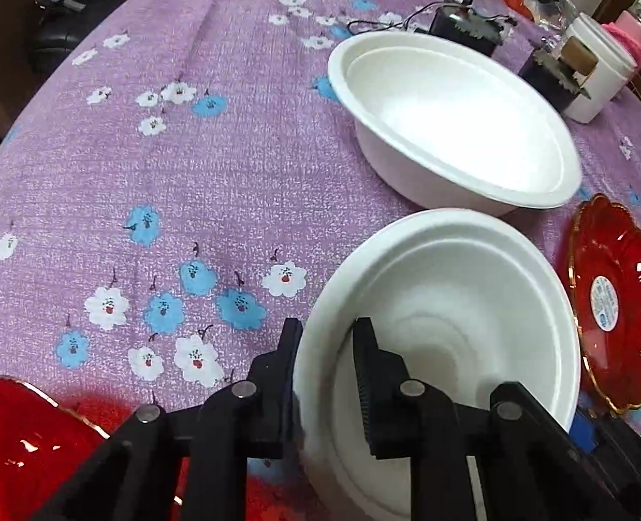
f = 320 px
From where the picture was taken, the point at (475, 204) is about 13.0 cm away.
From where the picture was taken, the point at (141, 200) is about 15.8 cm away.
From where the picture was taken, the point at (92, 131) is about 16.6 cm away.
